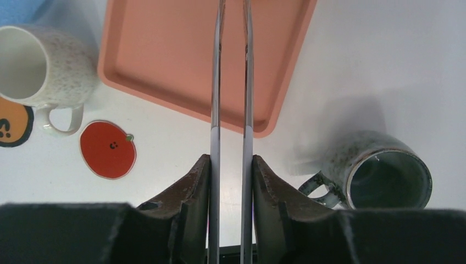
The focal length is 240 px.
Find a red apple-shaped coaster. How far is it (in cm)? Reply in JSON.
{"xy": [107, 145], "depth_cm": 34.0}
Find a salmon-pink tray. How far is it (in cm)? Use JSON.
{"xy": [156, 60], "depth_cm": 30.0}
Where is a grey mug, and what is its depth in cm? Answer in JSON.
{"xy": [374, 175], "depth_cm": 30.0}
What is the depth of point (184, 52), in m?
0.296
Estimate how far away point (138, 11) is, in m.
0.291
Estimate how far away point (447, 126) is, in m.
0.293
